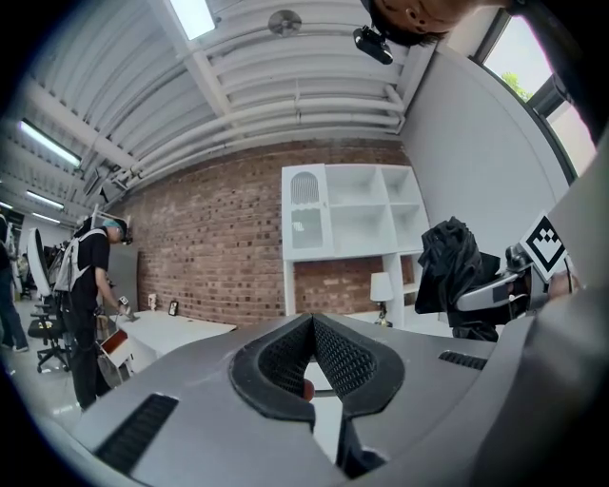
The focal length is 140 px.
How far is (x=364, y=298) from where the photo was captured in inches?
41.59

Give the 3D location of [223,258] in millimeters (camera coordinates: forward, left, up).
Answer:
(1170, 769, -141)

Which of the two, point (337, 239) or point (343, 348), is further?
point (337, 239)

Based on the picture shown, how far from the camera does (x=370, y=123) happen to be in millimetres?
1137

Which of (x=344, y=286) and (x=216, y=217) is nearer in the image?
(x=344, y=286)

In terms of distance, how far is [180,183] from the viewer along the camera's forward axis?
53.69 inches

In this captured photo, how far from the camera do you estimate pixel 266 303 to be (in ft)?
3.565

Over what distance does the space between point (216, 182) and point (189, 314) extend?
54.52 inches

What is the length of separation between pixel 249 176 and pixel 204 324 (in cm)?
144.4

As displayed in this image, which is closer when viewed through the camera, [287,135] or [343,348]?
[343,348]

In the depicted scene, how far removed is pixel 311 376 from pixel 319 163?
155.3 centimetres

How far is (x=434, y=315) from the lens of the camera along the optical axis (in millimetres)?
736

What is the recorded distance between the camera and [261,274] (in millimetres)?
1131

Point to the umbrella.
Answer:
(456, 277)

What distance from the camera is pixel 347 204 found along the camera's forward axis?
0.888 m

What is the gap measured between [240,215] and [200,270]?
655 millimetres

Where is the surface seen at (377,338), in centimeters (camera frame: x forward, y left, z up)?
(6.7, -3.7, -5.3)

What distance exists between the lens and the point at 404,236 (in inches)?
40.71
